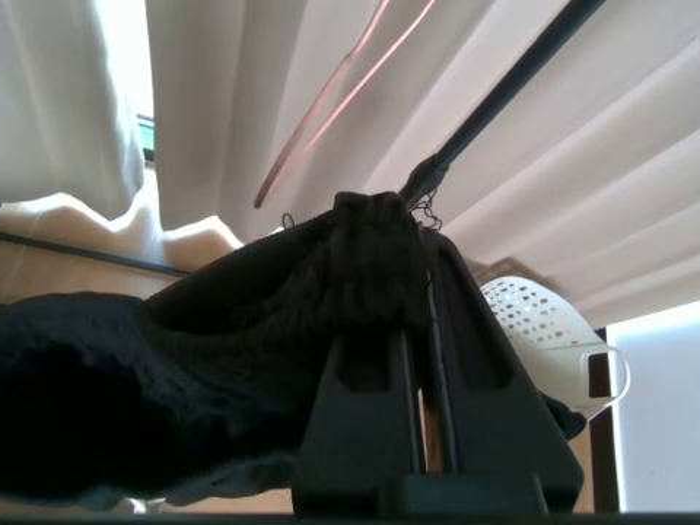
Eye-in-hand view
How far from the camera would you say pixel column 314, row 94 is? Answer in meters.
approx. 0.766 meters
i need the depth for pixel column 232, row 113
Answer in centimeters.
approx. 86.8 centimeters
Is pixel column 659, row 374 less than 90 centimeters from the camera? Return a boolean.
false
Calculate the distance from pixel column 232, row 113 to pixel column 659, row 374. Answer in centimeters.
approx. 132.2 centimeters
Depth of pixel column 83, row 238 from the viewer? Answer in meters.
approx. 1.192 meters
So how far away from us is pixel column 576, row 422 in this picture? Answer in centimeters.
approx. 105.8 centimeters
